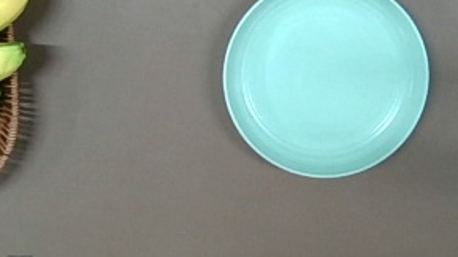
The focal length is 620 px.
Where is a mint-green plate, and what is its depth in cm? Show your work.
Position in the image: (327, 57)
Opposite edges: (224, 76), (428, 76)
Size in the image = 428 - 224 = 204 px
Real size: about 19.8 cm
Depth = focal length * real size / size in the image = 620 * 19.8 / 204 = 60.2 cm
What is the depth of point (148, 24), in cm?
61.6
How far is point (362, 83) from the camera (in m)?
0.61
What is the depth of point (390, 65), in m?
0.61
